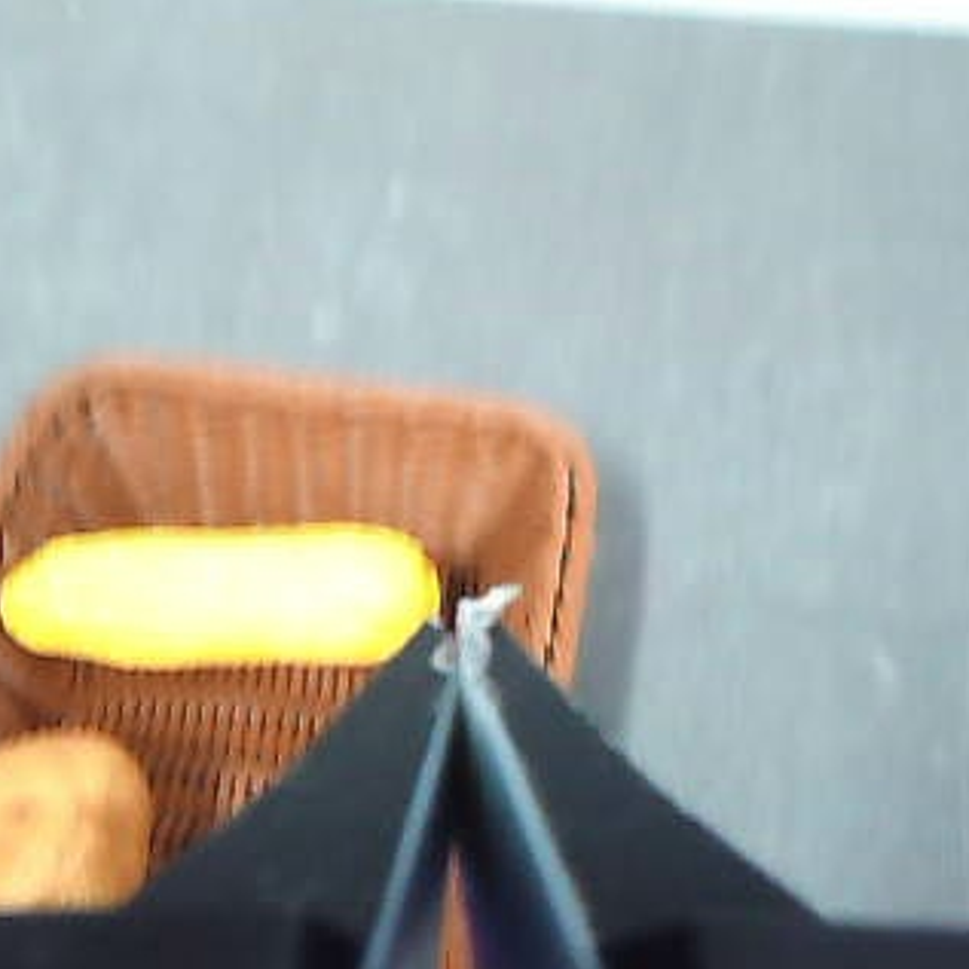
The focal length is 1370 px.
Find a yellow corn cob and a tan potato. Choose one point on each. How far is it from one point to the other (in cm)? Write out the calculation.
Yellow corn cob: pixel (215, 594), depth ≈ 41.9 cm
Tan potato: pixel (19, 823), depth ≈ 35.1 cm
Gap in the image plane ≈ 6.0 cm
Depth gap = 41.9 - 35.1 = 6.8 cm
Distance = √(gap in the image plane² + depth gap²) = √(6.0² + 6.8²) = 9.1 cm
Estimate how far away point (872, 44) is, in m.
0.720
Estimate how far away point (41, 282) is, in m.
0.593
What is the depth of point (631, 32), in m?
0.724
